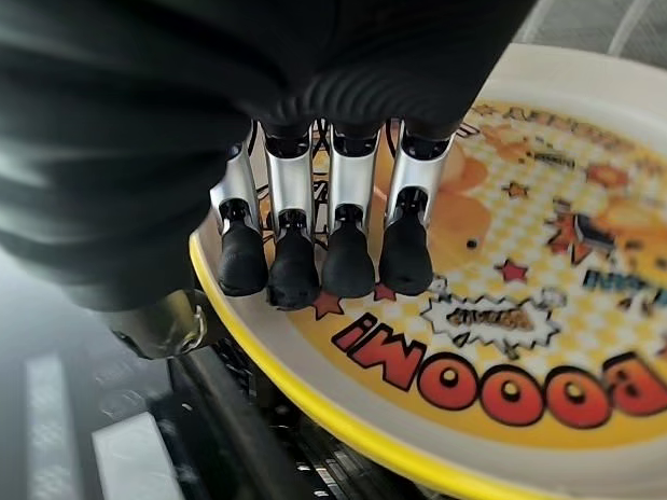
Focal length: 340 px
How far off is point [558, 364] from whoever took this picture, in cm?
12.1cm

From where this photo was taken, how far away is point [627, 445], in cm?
10.1cm

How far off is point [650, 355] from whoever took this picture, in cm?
12.5cm

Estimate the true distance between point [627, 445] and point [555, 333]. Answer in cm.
4.1cm

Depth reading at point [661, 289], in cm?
14.5cm

